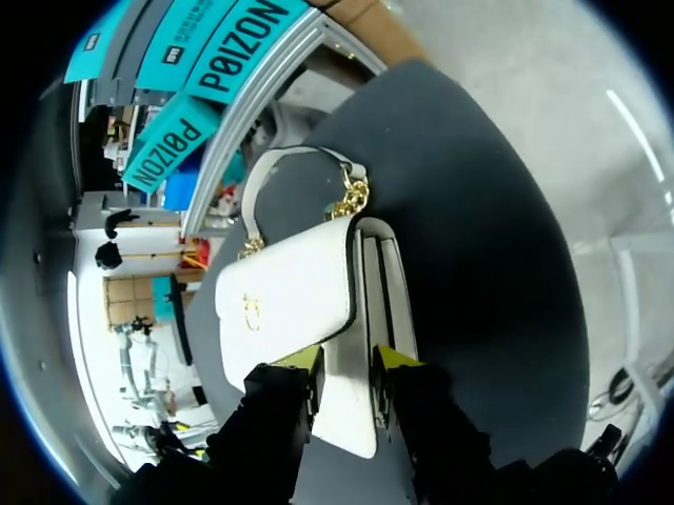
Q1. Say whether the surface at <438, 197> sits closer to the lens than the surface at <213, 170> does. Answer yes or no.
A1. yes

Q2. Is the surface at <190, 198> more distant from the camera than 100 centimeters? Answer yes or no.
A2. no

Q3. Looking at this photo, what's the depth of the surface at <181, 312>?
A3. roughly 127.7 centimeters

